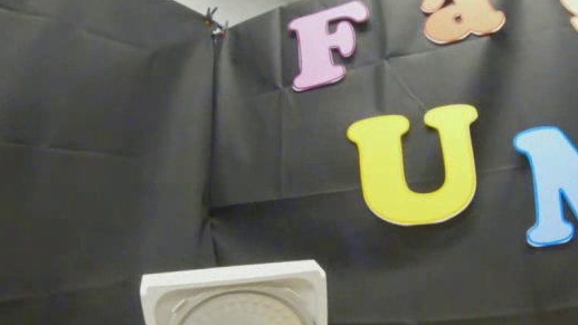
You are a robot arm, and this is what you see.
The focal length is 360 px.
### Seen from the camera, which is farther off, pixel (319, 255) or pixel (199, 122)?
Pixel (199, 122).

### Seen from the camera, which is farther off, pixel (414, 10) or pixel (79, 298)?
Pixel (414, 10).

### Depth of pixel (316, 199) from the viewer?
1030 millimeters.

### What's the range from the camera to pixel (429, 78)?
923 millimeters.

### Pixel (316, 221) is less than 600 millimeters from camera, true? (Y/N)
N.

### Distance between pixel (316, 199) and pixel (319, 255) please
185 millimeters.

